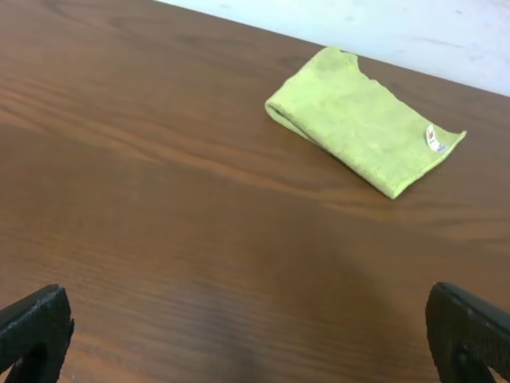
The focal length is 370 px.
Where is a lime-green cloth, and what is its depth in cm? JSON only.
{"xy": [330, 104], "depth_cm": 41.8}
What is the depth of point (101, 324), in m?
0.221
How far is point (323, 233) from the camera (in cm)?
30.6
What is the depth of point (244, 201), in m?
0.314
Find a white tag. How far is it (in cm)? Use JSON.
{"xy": [433, 143], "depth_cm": 42.6}
